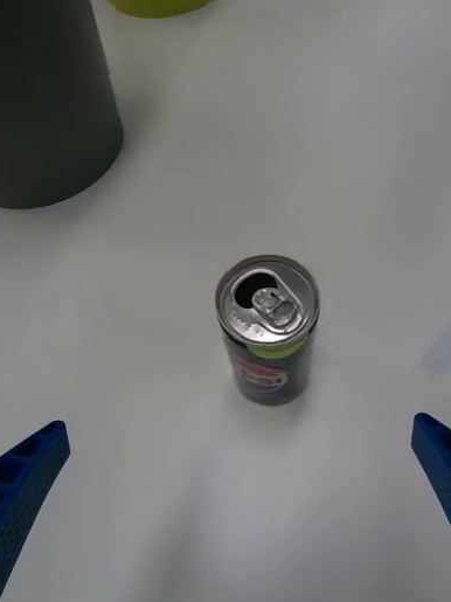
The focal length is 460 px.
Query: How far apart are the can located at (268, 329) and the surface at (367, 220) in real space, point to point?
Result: 19.6cm.
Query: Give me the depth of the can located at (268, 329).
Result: 22.4cm.
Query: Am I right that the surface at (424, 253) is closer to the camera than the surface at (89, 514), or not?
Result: No.
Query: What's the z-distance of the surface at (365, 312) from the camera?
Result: 33.5cm.
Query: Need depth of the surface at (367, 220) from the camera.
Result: 37.4cm.
